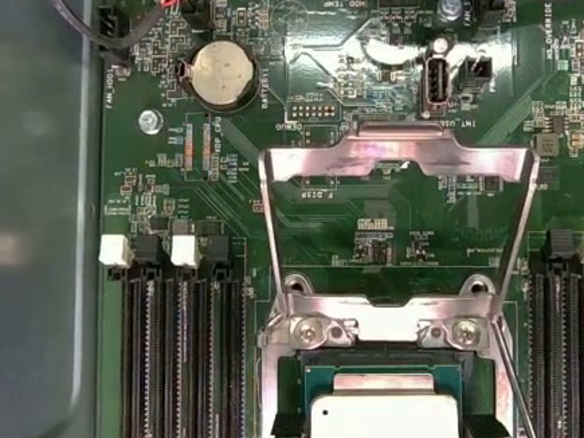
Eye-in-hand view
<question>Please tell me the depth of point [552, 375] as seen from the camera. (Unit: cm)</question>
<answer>Depth: 15 centimeters.</answer>
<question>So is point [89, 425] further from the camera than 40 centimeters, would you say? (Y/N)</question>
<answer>N</answer>
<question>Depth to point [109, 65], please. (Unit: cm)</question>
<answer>Somewhere near 18 centimeters.</answer>
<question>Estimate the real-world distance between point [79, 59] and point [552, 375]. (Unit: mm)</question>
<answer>Somewhere around 171 millimeters.</answer>
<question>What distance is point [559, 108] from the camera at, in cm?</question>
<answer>About 16 centimeters from the camera.</answer>
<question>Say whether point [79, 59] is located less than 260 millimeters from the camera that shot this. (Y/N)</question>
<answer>Y</answer>
